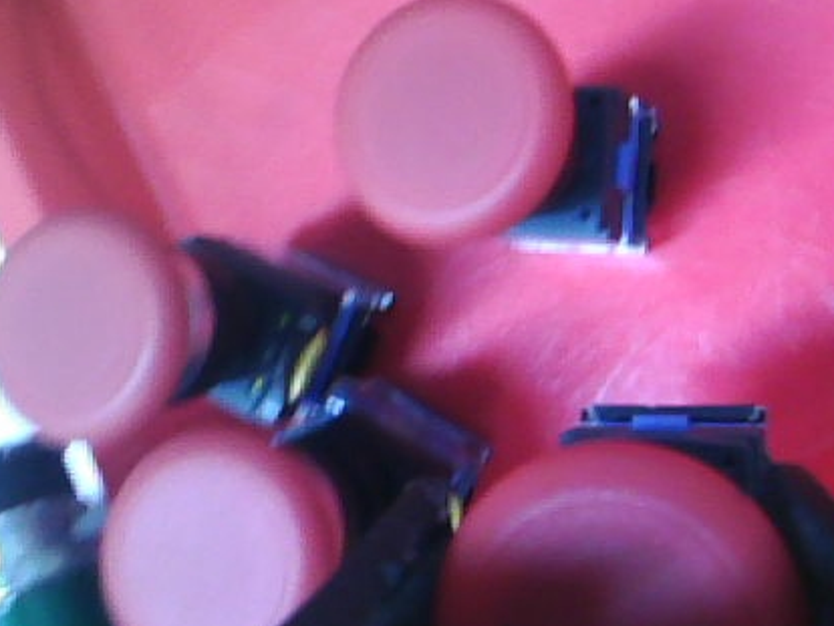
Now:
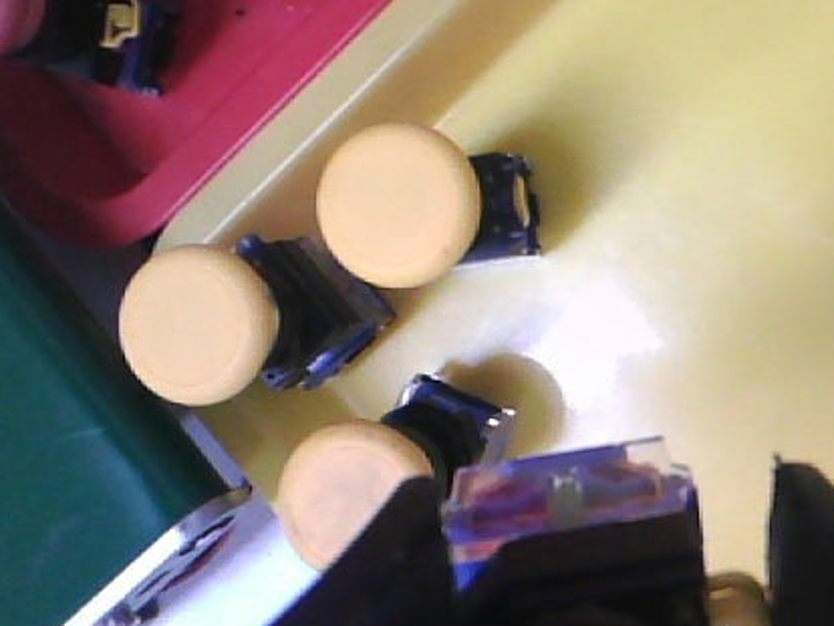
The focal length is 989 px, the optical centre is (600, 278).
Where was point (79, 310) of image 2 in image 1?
out of view
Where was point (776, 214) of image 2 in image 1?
out of view
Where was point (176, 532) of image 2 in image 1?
out of view
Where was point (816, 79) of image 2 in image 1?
out of view
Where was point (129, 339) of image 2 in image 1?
out of view
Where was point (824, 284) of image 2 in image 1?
out of view
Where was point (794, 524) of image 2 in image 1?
on the gripper
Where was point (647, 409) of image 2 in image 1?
out of view
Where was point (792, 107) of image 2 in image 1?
out of view
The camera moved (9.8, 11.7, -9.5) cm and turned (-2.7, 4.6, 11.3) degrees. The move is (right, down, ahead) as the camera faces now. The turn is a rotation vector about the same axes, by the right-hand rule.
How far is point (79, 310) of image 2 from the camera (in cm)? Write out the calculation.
Same point in image 1: out of view, so can't triangulate
Depth by eye ≈ 26.3 cm
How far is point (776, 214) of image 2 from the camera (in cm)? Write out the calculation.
Same point in image 1: out of view, so can't triangulate
Depth by eye ≈ 28.8 cm
